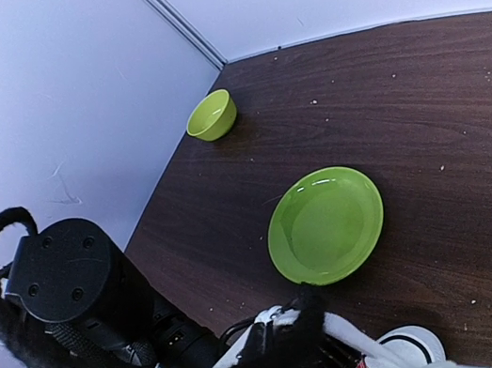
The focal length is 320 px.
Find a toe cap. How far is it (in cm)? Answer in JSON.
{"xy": [414, 355], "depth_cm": 20.4}
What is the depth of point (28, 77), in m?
0.52
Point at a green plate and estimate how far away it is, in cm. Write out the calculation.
Position in the image: (327, 223)
Opposite edges: (280, 272), (370, 181)
Size in the image = √((370 − 280)² + (272 − 181)²) = 128 px
Real size ≈ 14.9 cm
Distance from the camera = focal length × real size ÷ size in the image = 320 × 14.9 ÷ 128 = 37.2 cm
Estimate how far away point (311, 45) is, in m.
0.62
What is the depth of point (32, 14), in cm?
50.5
